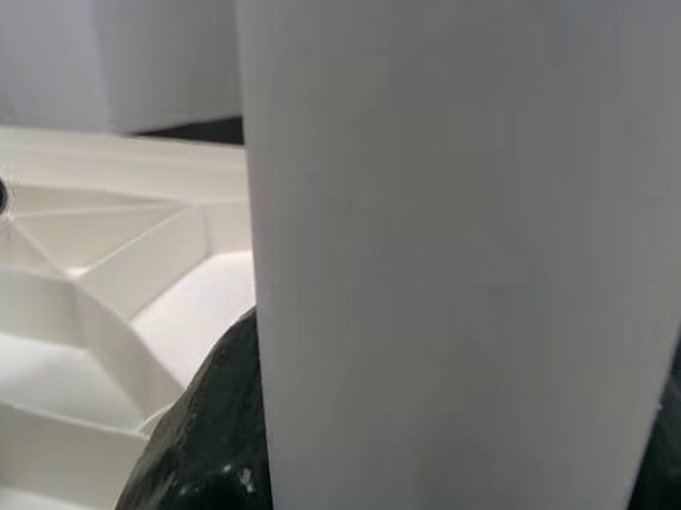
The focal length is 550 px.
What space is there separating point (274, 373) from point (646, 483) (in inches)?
1.59

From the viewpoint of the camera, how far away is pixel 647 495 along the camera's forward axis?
56 mm

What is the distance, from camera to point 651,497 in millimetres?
55

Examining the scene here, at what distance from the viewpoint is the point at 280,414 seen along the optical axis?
0.184ft

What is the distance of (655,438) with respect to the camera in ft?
0.187

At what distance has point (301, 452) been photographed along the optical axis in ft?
0.183

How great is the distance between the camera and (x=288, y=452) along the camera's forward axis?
0.186 feet

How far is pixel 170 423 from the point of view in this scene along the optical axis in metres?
0.064

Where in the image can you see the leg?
(470,248)

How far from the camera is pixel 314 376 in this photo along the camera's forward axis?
0.175ft

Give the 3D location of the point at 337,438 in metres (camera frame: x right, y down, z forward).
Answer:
(0.000, 0.018, 0.054)

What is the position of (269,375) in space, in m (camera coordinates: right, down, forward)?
(-0.007, 0.012, 0.056)
